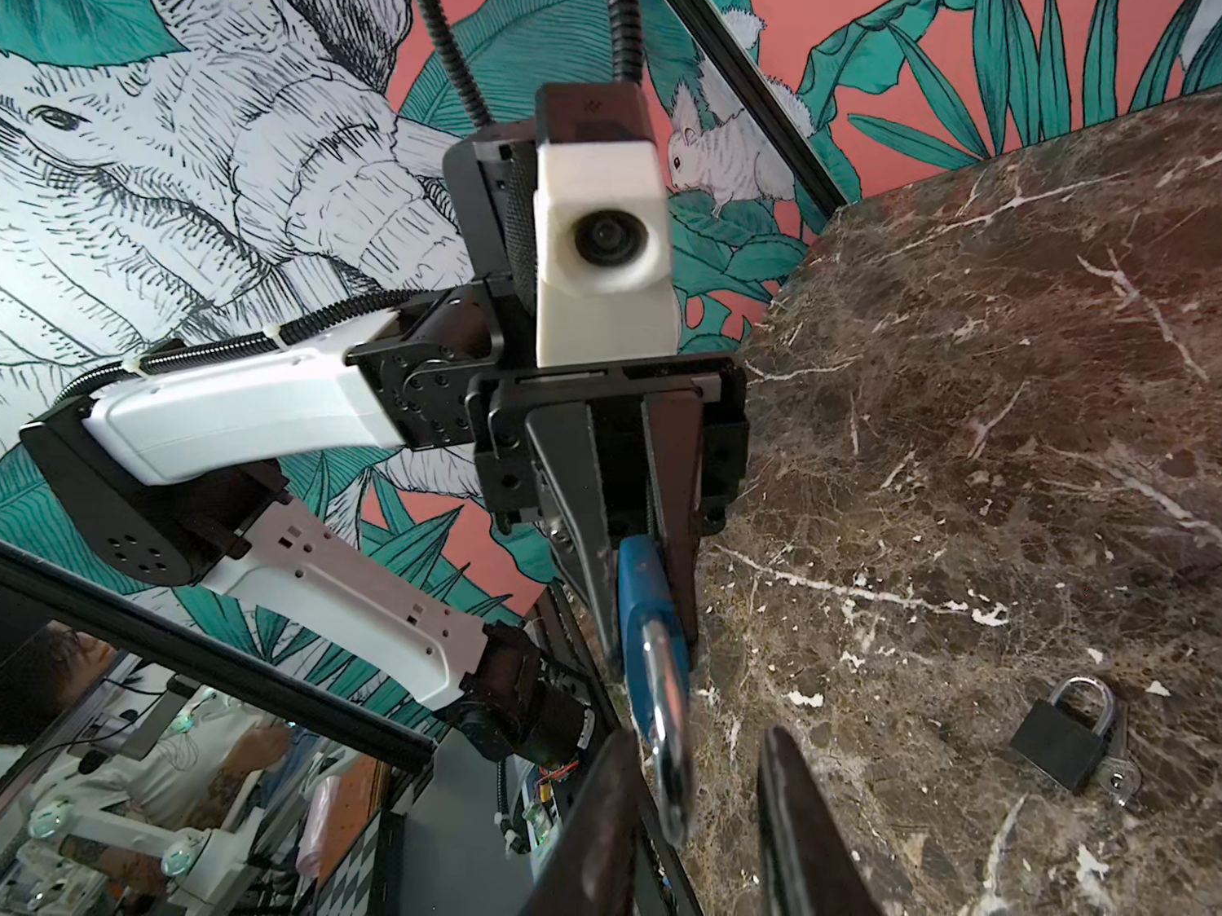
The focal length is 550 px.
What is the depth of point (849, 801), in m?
0.327
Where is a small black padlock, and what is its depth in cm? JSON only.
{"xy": [1054, 741], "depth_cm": 26.3}
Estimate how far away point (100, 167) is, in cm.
56.3
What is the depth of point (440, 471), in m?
0.750
